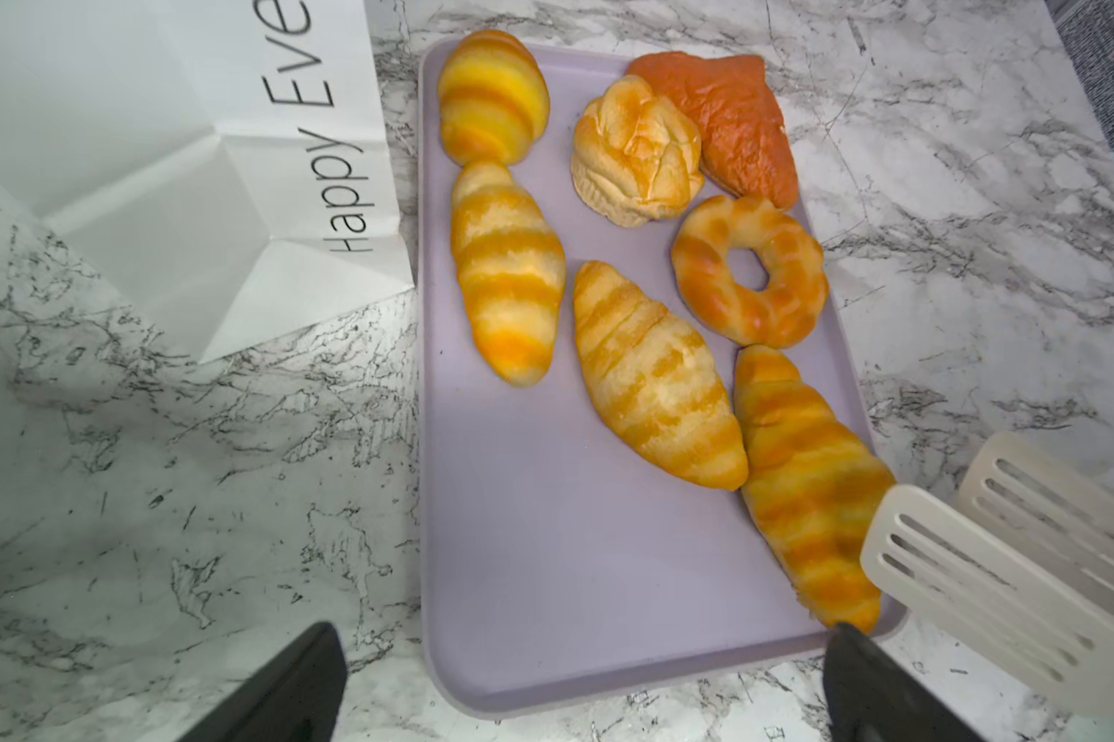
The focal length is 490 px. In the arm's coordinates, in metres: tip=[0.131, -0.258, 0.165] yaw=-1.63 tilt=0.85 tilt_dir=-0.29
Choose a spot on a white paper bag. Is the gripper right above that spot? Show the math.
White paper bag: at (142, 60)
Spot straight below the gripper: (493, 600)
Error right in the picture ≈ -0.122 m
Error up in the picture ≈ 0.145 m
Picture right, in the arm's axes = (cos(yaw), sin(yaw)) = (cos(-1.63), sin(-1.63)) = (-0.059, -0.998)
Picture up, in the arm's axes = (-sin(yaw), cos(yaw)) = (0.998, -0.059)
Move = error right × picture right + error up × picture up = -0.122 × (-0.059, -0.998) + 0.145 × (0.998, -0.059) = (0.152, 0.113) m
Goal = tip + move = (0.131, -0.258) + (0.152, 0.113) = (0.283, -0.145) m
Distance to move = √(0.152² + 0.113²) = 0.189 m
Lined up (within 0.02 m)? 0.189 ≥ 0.02, so no
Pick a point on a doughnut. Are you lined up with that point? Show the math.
Doughnut: at (770, 317)
Spot straight below the gripper: (493, 600)
Error right in the picture ≈ 0.158 m
Error up in the picture ≈ 0.146 m
Picture right, in the arm's axes = (cos(yaw), sin(yaw)) = (cos(-1.63), sin(-1.63)) = (-0.059, -0.998)
Picture up, in the arm's axes = (-sin(yaw), cos(yaw)) = (0.998, -0.059)
Move = error right × picture right + error up × picture up = 0.158 × (-0.059, -0.998) + 0.146 × (0.998, -0.059) = (0.136, -0.166) m
Goal = tip + move = (0.131, -0.258) + (0.136, -0.166) = (0.267, -0.424) m
Distance to move = √(0.136² + (-0.166)²) = 0.215 m
Lined up (within 0.02 m)? 0.215 ≥ 0.02, so no
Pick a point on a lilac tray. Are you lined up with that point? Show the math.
Lilac tray: at (603, 581)
Spot straight below the gripper: (493, 600)
Error right in the picture ≈ 0.056 m
Error up in the picture ≈ 0.007 m
Picture right, in the arm's axes = (cos(yaw), sin(yaw)) = (cos(-1.63), sin(-1.63)) = (-0.059, -0.998)
Picture up, in the arm's axes = (-sin(yaw), cos(yaw)) = (0.998, -0.059)
Move = error right × picture right + error up × picture up = 0.056 × (-0.059, -0.998) + 0.007 × (0.998, -0.059) = (0.004, -0.056) m
Goal = tip + move = (0.131, -0.258) + (0.004, -0.056) = (0.135, -0.314) m
Distance to move = √(0.004² + (-0.056)²) = 0.056 m
Lined up (within 0.02 m)? 0.056 ≥ 0.02, so no
